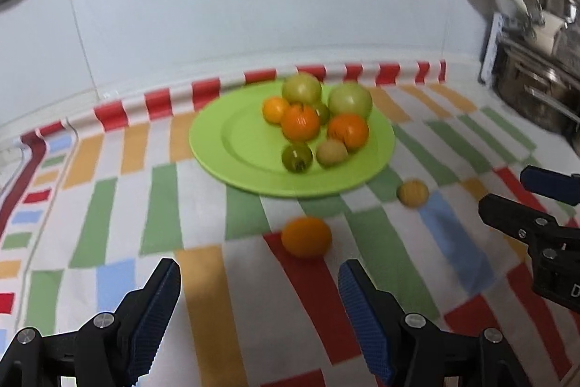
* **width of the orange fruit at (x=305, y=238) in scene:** 3.5 cm
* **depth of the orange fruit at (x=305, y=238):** 19.0 cm
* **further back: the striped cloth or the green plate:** the green plate
